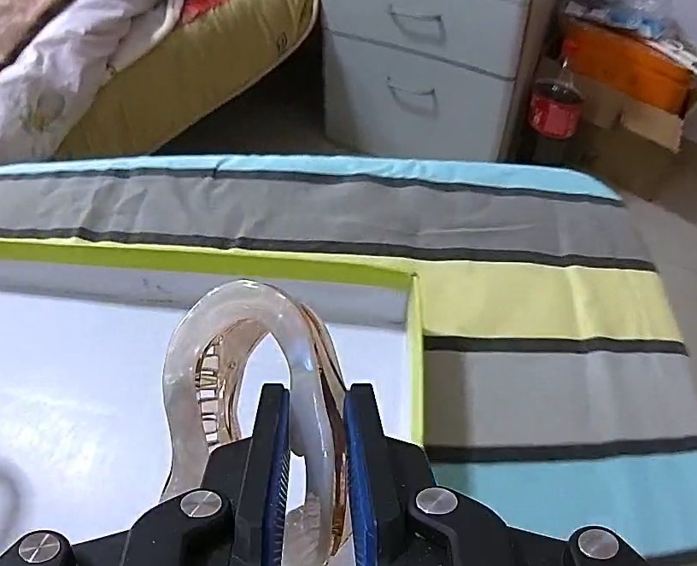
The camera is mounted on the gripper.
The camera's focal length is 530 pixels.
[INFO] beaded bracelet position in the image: not visible
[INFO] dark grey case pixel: not in view
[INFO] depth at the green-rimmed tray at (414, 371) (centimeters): 18.3
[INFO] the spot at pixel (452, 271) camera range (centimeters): 25.2
